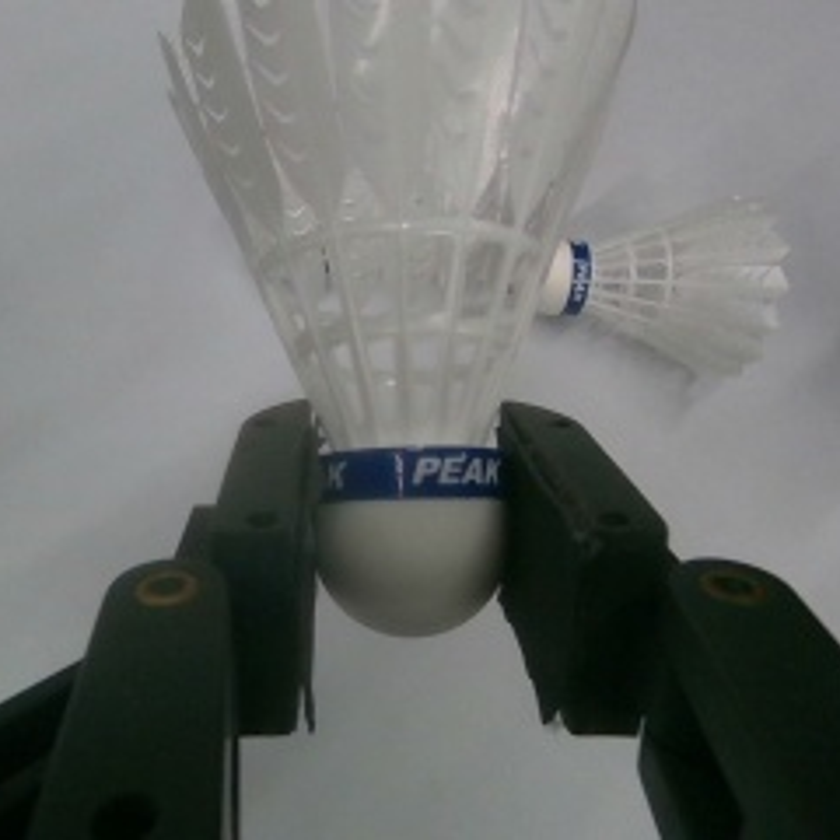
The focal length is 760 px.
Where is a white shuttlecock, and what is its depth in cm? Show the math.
Position in the image: (680, 285)
Edges: (596, 243), (775, 302)
Size in the image = sqrt((775 - 596)**2 + (302 - 243)**2) = 188 px
Physical size ~ 5.9 cm
Distance from the camera = focal length * physical size / size in the image = 760 * 5.9 / 188 = 23.9 cm
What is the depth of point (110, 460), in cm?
21.2
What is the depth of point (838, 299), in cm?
32.7
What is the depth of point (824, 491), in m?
0.291
